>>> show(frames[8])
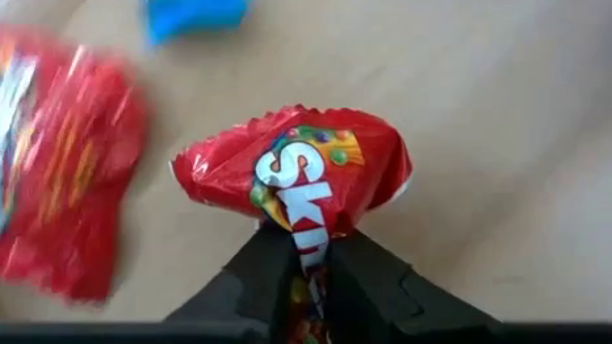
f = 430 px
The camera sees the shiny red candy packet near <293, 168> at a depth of 0.092 meters.
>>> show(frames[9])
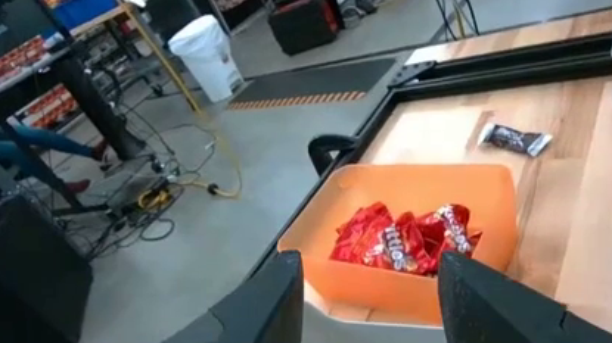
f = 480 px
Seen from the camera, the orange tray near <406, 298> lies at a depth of 0.347 meters.
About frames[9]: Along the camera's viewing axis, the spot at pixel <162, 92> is 5.034 meters out.
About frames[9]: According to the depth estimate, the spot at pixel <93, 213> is 3.288 meters from the camera.
